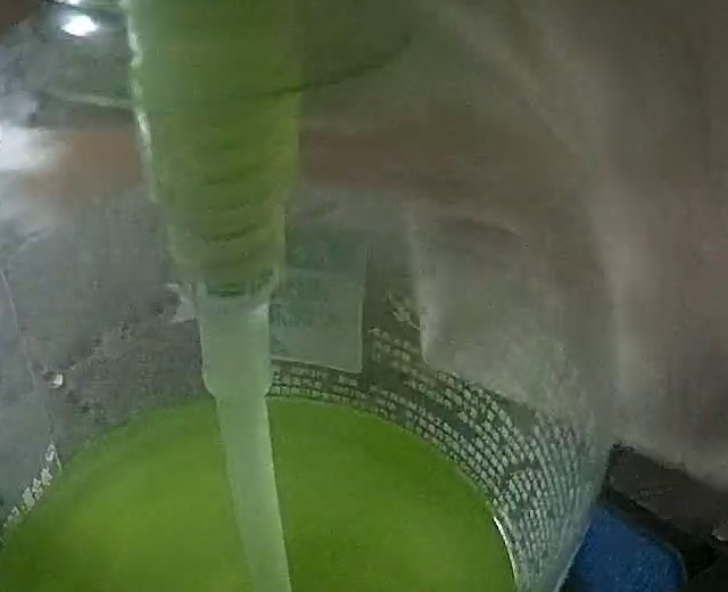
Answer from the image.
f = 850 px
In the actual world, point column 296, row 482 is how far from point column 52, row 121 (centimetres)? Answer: Straight line: 4.2 cm.
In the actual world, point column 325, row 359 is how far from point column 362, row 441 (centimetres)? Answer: Straight line: 0.9 cm.
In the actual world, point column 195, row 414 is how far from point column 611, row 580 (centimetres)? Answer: Straight line: 6.4 cm.
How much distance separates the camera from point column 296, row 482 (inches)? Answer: The depth is 3.2 in.
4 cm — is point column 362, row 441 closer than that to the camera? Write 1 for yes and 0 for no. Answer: 0
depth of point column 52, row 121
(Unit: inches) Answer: Roughly 3.0 in.
